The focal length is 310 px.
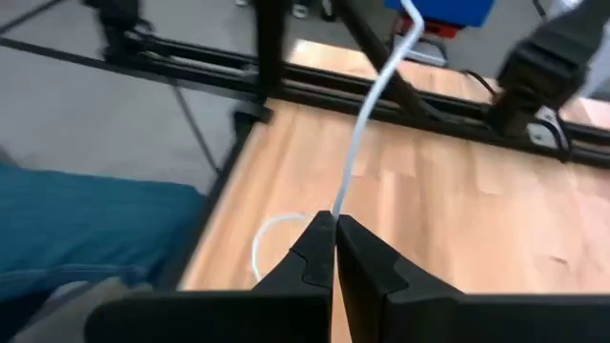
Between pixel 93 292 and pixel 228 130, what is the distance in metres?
0.812

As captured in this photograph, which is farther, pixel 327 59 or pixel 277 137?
pixel 327 59

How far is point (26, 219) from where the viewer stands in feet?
1.423

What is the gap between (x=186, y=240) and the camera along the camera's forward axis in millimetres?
328

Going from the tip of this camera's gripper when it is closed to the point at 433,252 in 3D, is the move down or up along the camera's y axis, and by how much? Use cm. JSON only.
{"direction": "down", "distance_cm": 6.9}

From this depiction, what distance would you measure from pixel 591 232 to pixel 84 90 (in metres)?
1.911

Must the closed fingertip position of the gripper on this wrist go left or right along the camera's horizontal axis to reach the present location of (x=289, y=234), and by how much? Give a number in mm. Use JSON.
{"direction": "left", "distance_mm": 29}

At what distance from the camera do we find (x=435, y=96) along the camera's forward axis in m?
0.487

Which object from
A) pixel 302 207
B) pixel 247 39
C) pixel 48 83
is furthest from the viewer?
pixel 247 39

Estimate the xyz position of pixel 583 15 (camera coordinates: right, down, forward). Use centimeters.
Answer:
(31.2, -17.7, 34.5)

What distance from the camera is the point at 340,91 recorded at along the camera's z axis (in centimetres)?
50.0

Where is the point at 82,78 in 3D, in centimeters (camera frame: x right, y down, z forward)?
(-115.1, -48.6, 156.9)

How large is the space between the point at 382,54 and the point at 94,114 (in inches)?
58.98

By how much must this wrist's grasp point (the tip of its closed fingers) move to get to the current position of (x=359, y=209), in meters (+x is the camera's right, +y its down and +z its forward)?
(0.053, 0.025, 0.260)

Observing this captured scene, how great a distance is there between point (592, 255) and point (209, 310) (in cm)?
47.9

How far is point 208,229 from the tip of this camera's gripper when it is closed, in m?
0.259

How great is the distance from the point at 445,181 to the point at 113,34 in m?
0.518

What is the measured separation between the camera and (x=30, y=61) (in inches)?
63.46

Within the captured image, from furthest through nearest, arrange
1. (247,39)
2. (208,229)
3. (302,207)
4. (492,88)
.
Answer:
(247,39), (492,88), (302,207), (208,229)

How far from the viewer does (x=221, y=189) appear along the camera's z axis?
0.369 meters

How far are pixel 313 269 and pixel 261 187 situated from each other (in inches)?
12.42

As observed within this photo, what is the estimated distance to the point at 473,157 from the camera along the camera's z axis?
439 mm

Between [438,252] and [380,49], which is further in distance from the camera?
[380,49]

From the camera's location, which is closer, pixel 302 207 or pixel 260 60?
pixel 302 207

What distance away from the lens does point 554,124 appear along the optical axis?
1.409 feet

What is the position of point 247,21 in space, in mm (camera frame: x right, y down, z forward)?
(-392, -1007, 2037)

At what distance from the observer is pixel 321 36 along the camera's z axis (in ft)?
6.582
